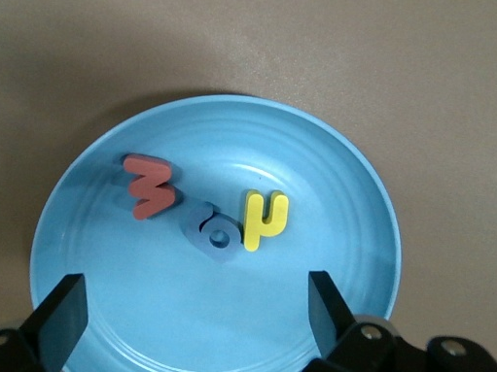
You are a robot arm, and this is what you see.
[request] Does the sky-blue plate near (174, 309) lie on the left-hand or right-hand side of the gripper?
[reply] Left.
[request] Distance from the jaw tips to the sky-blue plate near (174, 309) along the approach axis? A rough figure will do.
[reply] 5 cm.
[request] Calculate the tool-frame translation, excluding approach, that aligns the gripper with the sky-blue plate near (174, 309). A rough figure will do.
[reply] 2 cm left; 5 cm down.
